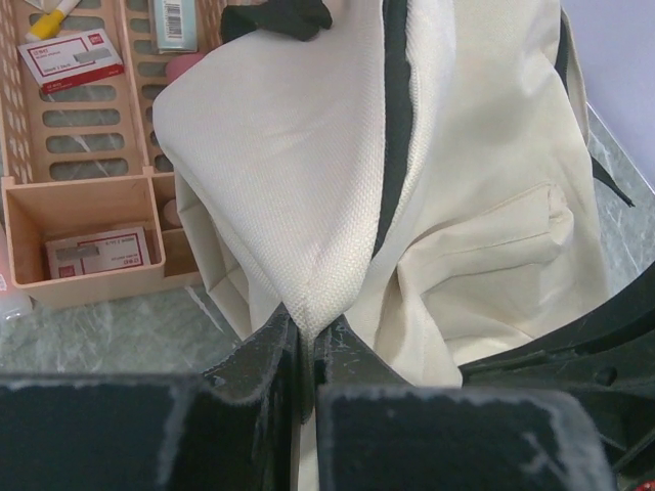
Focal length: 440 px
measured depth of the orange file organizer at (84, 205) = 12 in
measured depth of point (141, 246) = 14 in
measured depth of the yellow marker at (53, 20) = 15 in
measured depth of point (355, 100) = 6 in
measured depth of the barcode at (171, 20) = 15 in
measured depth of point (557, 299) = 12 in
